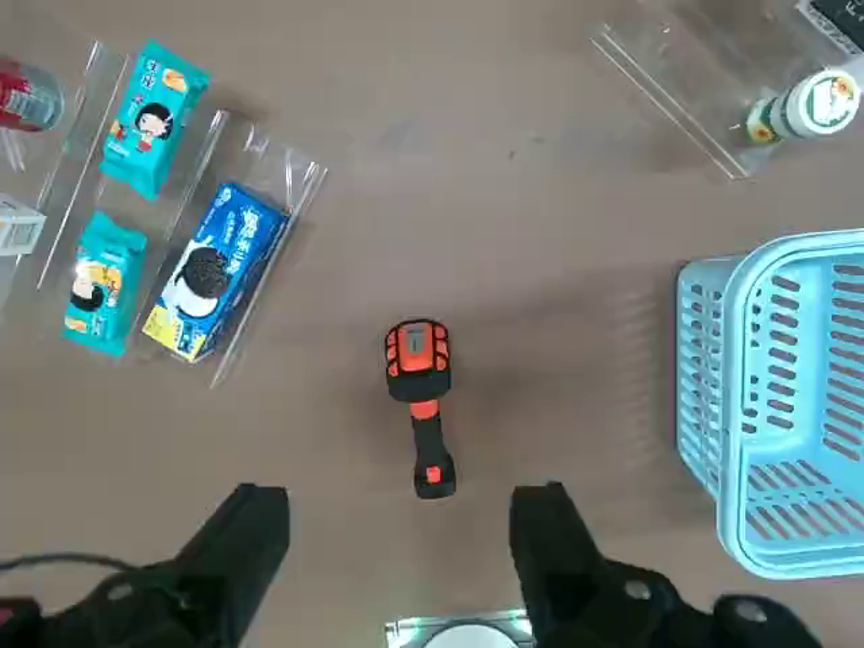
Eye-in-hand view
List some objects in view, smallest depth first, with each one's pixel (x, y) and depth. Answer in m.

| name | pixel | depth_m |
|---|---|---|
| white small box | [20, 226] | 0.413 |
| round white object | [825, 103] | 0.458 |
| blue cookie box | [240, 226] | 0.506 |
| red can | [31, 99] | 0.517 |
| clear plastic tray | [702, 64] | 0.556 |
| orange black flashlight | [416, 351] | 0.561 |
| clear plastic tray | [45, 170] | 0.574 |
| clear plastic tray | [286, 176] | 0.577 |
| light blue plastic basket | [770, 343] | 0.622 |

